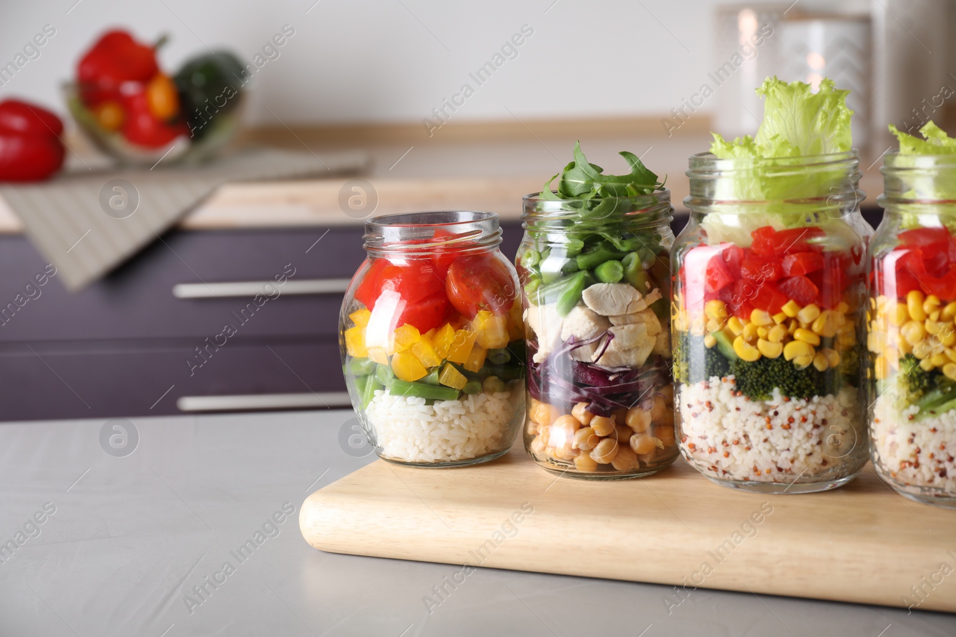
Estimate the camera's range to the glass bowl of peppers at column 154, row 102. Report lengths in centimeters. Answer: approximately 136.1 centimeters
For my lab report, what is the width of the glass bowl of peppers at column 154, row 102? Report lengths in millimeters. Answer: approximately 185 millimeters
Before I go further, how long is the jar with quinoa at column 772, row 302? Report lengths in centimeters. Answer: approximately 18.7 centimeters
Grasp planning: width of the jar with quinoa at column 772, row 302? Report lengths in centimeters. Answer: approximately 8.4 centimeters
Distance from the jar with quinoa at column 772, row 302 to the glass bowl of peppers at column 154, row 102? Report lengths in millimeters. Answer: approximately 923 millimeters
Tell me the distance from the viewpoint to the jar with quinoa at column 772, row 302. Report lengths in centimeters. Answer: approximately 59.4 centimeters
